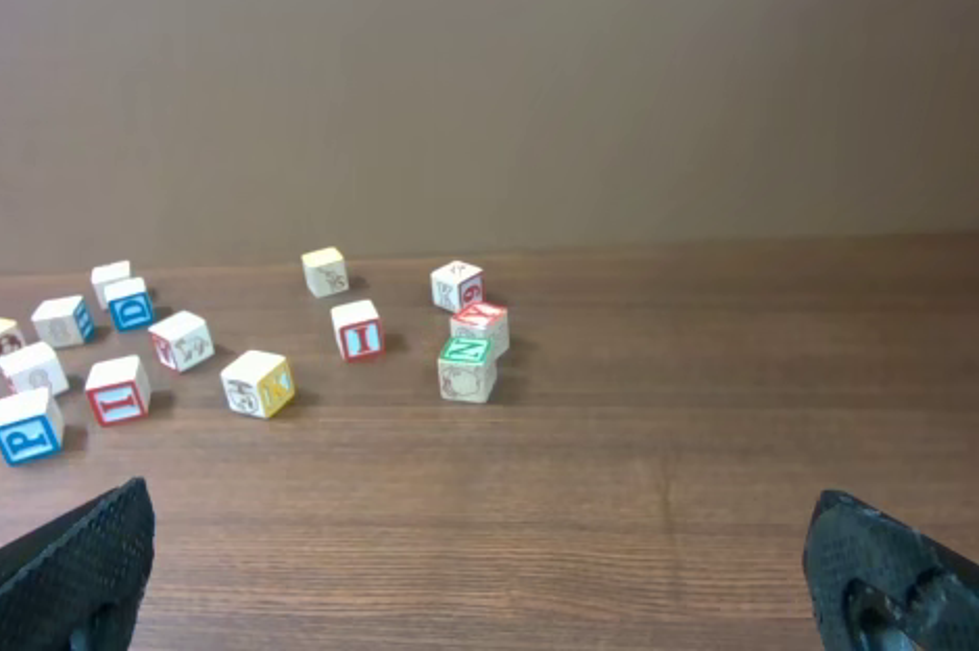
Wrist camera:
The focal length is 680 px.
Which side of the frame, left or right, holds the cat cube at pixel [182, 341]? left
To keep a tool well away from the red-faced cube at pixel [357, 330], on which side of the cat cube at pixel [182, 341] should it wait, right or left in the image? left
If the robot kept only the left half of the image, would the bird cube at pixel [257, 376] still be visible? yes
